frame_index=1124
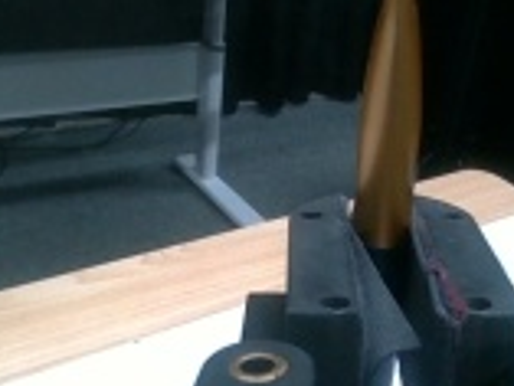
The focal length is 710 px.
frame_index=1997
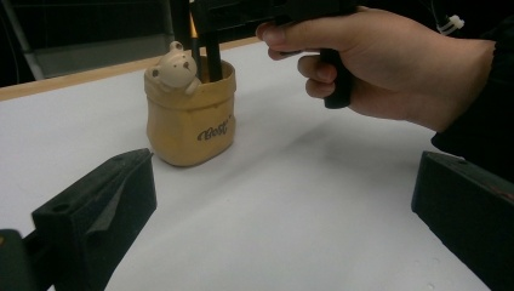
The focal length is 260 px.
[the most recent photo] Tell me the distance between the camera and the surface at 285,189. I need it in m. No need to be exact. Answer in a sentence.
The distance from the camera to the surface at 285,189 is 0.2m.
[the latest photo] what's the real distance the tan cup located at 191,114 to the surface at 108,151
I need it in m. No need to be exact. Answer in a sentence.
The vector from the tan cup located at 191,114 to the surface at 108,151 has a length of 0.1m.
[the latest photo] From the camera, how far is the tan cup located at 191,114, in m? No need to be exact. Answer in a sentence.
The tan cup located at 191,114 has a depth from the camera of 0.2m.
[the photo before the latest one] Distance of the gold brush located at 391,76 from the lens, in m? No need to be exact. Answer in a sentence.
The estimated depth of the gold brush located at 391,76 from the camera is 0.1m.
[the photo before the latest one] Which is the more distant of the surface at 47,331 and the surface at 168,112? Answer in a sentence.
In terms of distance to the camera, between the surface at 47,331 and the surface at 168,112 the larger belongs to the surface at 168,112.
